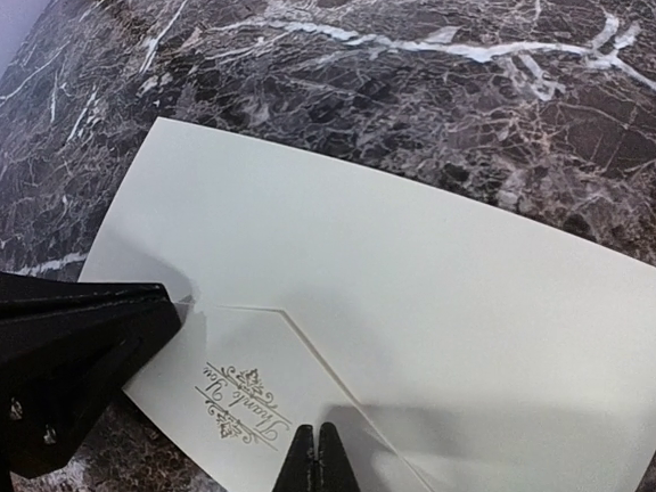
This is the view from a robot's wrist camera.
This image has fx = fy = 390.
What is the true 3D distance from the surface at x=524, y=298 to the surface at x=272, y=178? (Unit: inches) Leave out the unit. 3.5
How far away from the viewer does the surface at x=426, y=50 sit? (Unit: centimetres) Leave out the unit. 12.4
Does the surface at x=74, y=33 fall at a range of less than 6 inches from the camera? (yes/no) No
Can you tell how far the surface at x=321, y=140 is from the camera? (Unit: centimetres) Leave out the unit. 12.9
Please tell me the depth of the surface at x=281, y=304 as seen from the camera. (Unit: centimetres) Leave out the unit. 11.5
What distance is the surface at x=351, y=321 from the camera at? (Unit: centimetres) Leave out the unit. 10.5
